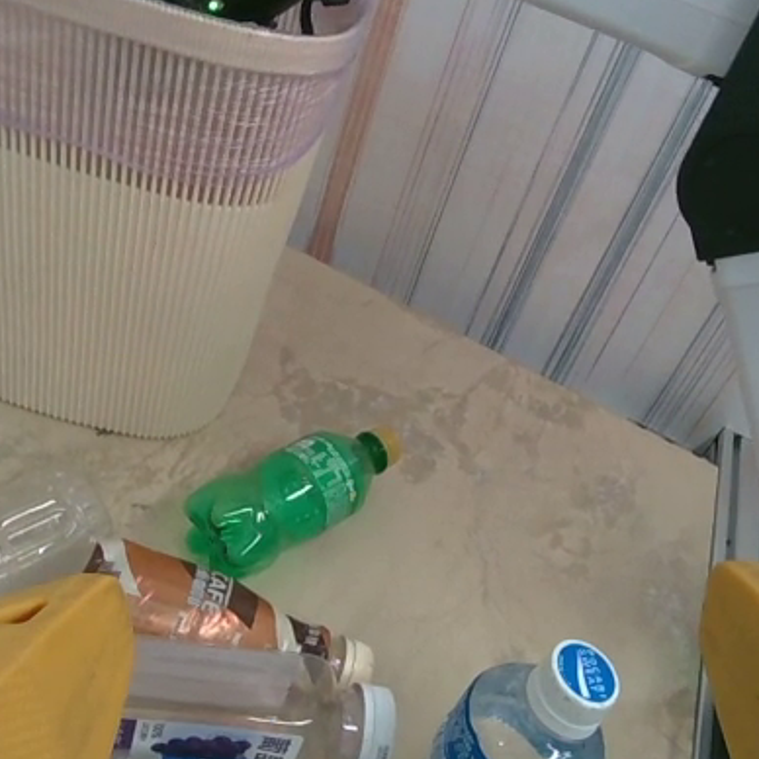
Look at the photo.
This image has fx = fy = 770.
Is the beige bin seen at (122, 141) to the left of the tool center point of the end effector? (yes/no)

yes

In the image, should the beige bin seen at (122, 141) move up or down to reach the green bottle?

down

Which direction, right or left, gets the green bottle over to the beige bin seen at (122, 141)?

left

